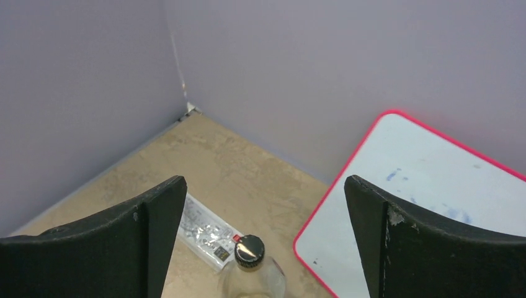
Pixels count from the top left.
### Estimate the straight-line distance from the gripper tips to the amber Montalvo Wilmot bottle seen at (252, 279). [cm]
16.5 centimeters

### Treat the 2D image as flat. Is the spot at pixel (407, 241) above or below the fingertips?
below

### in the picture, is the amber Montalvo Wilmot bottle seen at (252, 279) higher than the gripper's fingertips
no

